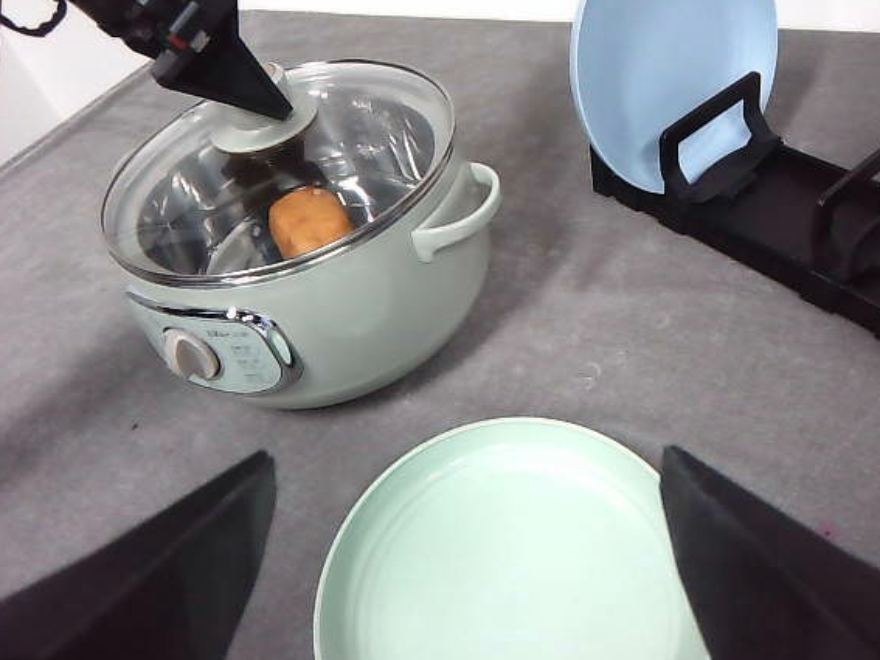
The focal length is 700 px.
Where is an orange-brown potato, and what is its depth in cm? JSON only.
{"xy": [308, 219], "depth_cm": 47.8}
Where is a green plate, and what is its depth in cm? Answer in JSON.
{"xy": [505, 553], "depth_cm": 38.3}
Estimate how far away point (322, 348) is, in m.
0.42
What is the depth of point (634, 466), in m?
0.39
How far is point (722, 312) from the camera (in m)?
0.48
